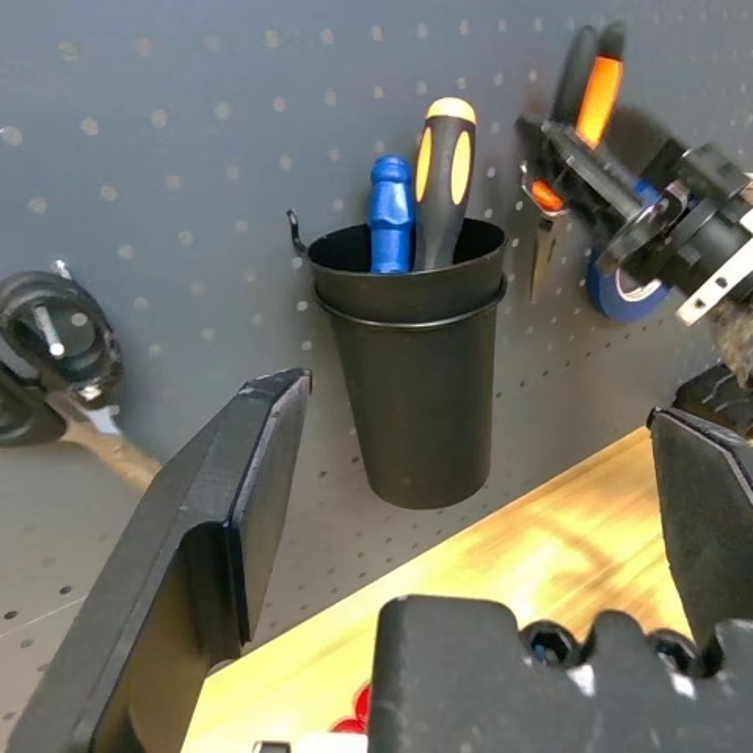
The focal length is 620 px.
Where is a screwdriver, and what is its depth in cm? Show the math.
Pixel: (440, 189)
Edge pixels: (417, 182), (470, 187)
Apparent size = sqrt((470 - 417)**2 + (187 - 182)**2) = 53 px
Real size ~ 2.4 cm
Distance from the camera = focal length * real size / apparent size = 620 * 2.4 / 53 = 28.1 cm
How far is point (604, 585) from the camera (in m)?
0.481
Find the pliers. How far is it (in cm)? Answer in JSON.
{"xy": [593, 66], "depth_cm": 32.2}
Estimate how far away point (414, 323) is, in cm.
26.2
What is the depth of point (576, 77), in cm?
32.4
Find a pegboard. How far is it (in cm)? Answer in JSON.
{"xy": [137, 141], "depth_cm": 23.5}
